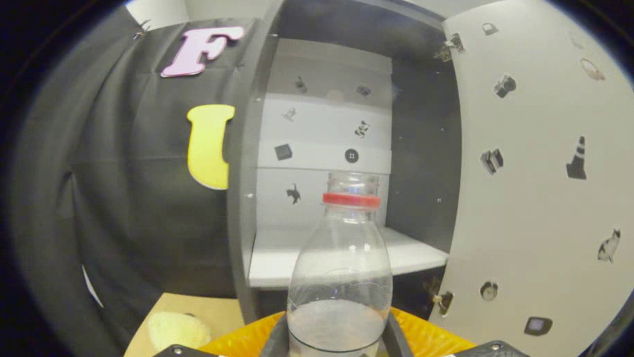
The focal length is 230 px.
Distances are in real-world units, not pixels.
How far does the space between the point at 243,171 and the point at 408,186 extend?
0.41m

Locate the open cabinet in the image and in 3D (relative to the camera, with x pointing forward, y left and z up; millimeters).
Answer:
(324,158), at (573, -19, 61)

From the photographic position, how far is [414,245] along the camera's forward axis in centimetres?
42.1

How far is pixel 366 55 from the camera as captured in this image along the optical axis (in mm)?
611

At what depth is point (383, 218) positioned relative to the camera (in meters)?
0.61

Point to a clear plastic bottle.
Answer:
(339,275)

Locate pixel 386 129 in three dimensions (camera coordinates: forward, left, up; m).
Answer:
(0.619, -0.200, 0.171)

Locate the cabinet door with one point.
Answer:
(545,192)

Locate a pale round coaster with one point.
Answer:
(175, 331)

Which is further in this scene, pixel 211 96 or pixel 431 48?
pixel 211 96

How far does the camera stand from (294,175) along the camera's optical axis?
21.78 inches

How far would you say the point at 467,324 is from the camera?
23.7 centimetres

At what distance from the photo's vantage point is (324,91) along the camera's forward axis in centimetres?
58.0

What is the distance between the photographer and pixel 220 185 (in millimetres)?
642

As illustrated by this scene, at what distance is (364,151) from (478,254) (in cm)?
41.7

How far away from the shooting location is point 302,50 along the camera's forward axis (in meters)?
0.57

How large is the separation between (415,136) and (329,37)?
1.401 ft

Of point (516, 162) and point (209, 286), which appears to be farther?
point (209, 286)

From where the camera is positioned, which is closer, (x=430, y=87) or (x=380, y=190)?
(x=430, y=87)

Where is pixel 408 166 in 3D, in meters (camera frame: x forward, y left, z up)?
(0.529, -0.230, 0.039)

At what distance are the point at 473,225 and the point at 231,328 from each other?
0.69 meters
